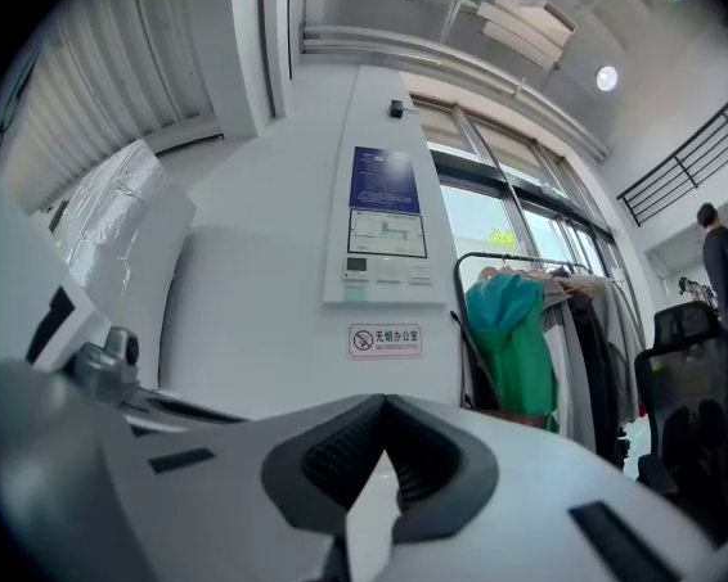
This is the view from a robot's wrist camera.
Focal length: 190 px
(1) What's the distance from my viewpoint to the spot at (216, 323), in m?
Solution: Depth: 0.581 m.
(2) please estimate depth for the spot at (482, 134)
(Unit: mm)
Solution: I'd say 2282 mm.
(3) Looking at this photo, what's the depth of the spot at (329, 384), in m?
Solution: Roughly 0.559 m.
